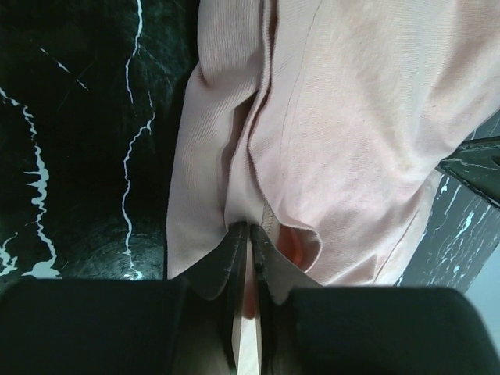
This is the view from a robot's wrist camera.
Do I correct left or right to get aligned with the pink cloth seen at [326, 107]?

Right.

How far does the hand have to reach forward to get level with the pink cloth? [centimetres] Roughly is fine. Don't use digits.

Four centimetres.

